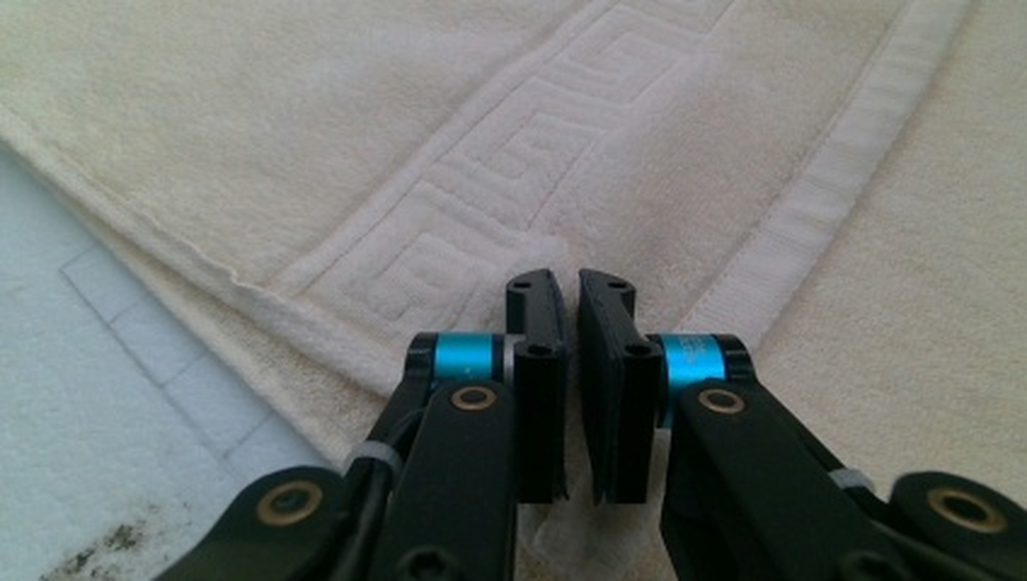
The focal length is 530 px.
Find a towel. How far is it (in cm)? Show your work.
Position in the image: (330, 160)
Edge pixels: (115, 248), (1013, 248)
Size in the image = 1013 - 115 = 898 px
Actual size: about 22.8 cm
Distance = focal length * actual size / size in the image = 530 * 22.8 / 898 = 13.5 cm
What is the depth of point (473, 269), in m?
0.129
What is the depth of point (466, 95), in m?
0.159
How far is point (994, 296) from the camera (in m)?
0.124
